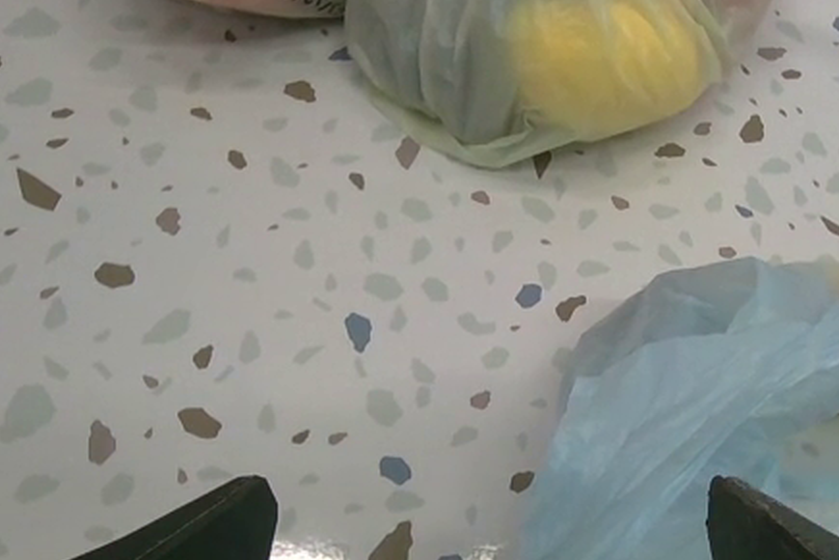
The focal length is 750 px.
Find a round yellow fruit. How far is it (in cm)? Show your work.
Position in the image: (608, 68)
Opposite edges: (608, 2), (611, 134)
Size in pixels = √((611 - 608)² + (134 - 2)²) = 132 px
Physical size ≈ 6.4 cm
Distance from the camera = focal length · physical size / size in pixels = 750 · 6.4 / 132 = 36.4 cm
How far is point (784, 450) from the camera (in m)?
0.373
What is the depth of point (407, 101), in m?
0.416
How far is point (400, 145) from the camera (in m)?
0.421
